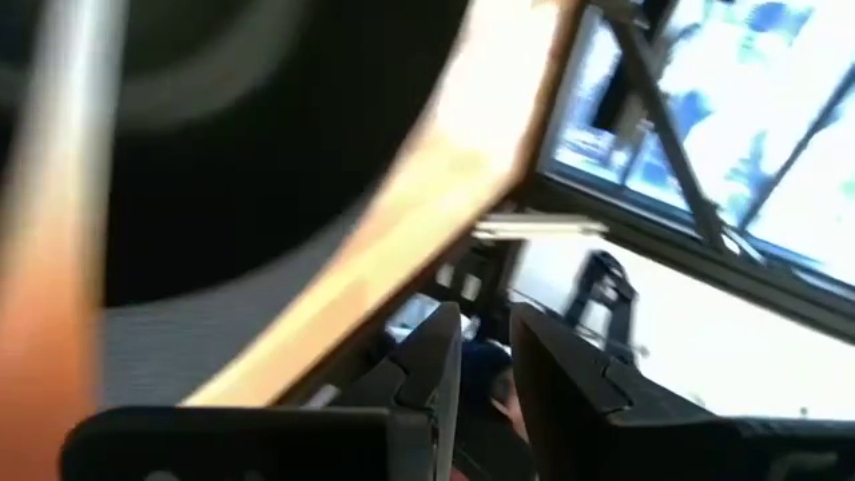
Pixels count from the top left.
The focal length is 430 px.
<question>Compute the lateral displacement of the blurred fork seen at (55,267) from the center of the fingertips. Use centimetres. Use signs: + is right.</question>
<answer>-10.6</answer>
